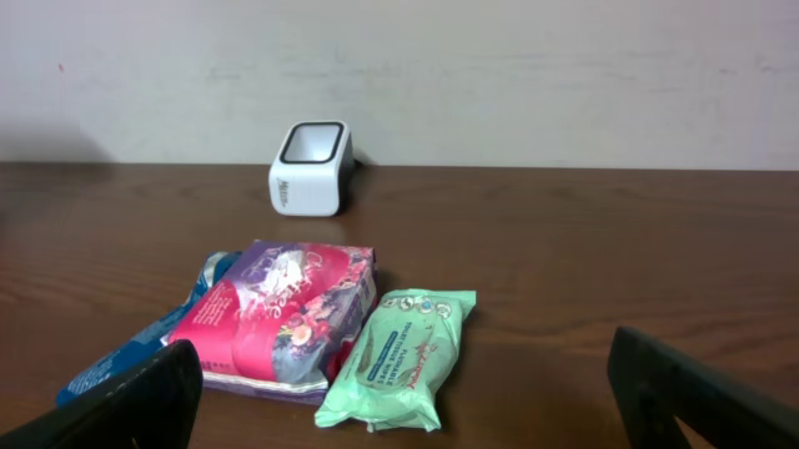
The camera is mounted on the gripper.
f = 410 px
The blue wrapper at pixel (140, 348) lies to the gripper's left.
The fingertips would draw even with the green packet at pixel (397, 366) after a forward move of 128 millimetres.
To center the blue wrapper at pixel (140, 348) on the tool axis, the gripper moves 186 millimetres left and 132 millimetres down.
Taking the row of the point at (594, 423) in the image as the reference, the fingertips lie above it.
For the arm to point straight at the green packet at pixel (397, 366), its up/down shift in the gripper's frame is 122 millimetres down.
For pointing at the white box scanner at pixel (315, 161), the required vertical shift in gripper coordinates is down.
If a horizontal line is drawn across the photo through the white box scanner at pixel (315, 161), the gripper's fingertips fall below it.
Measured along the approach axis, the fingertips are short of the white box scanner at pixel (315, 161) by 396 millimetres.
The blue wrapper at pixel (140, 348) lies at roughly 290 millimetres from the camera.
